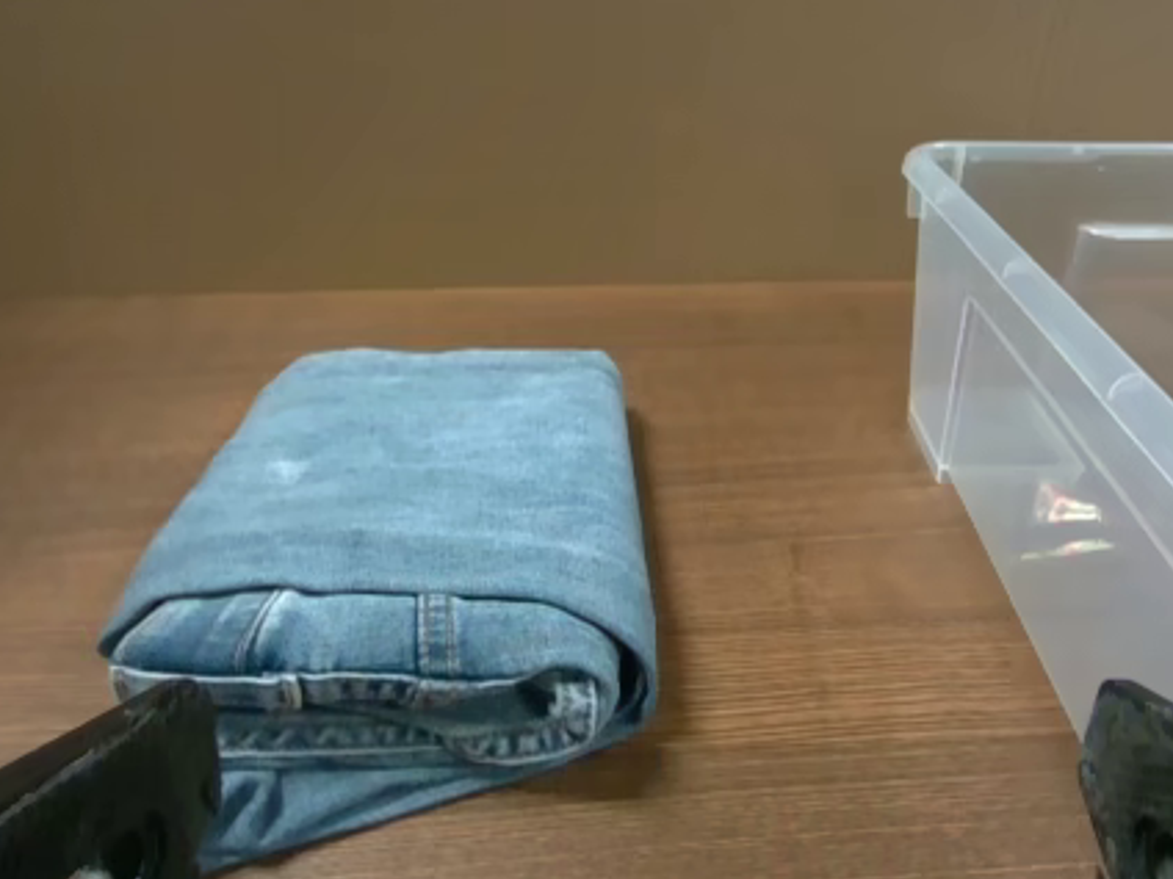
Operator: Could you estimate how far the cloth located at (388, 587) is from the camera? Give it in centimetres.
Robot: 28.1 centimetres
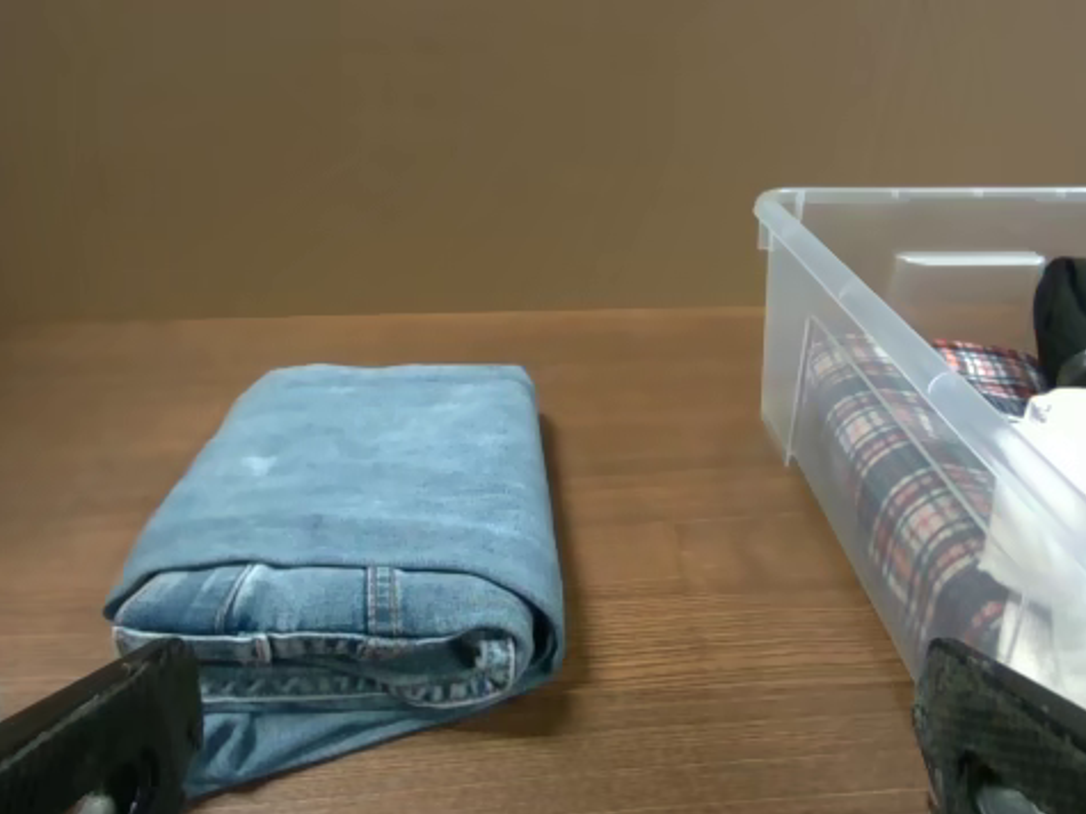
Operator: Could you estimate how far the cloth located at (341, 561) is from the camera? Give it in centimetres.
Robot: 28.1 centimetres
